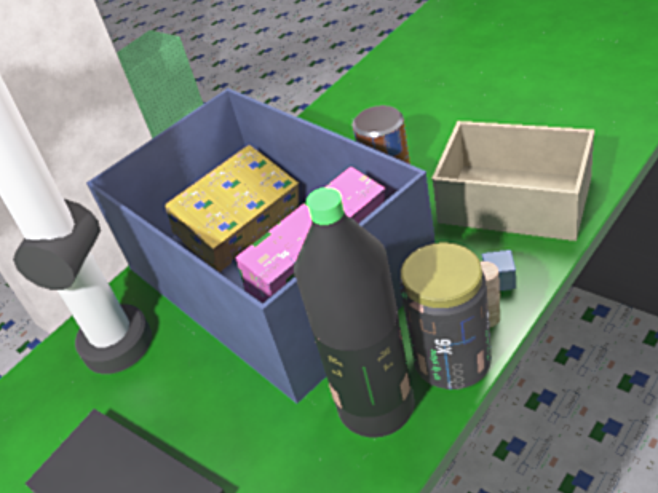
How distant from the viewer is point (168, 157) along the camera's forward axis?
105.5 centimetres

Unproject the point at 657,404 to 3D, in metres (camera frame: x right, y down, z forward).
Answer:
(0.730, 0.352, 1.720)

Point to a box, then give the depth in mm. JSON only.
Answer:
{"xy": [232, 208], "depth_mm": 1024}

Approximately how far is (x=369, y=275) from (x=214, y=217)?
0.407 meters

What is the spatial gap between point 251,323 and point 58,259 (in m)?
0.230

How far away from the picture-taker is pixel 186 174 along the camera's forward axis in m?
1.092

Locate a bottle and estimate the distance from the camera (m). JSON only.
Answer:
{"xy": [353, 319], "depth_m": 0.682}

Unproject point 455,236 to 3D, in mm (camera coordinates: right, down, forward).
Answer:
(172, -14, 1017)

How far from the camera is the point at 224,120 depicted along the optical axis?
3.617ft

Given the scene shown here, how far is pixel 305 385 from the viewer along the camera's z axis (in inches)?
34.04

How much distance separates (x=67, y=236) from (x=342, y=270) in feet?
1.166

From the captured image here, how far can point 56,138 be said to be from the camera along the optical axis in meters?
1.967

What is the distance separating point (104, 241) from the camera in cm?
222.3

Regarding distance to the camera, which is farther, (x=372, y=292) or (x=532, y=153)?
(x=532, y=153)

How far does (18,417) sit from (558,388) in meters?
1.280

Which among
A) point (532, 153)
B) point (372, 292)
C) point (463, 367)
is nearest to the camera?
point (372, 292)

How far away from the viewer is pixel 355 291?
65.9cm

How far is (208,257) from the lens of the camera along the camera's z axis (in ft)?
3.355

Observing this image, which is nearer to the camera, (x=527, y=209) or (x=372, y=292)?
(x=372, y=292)
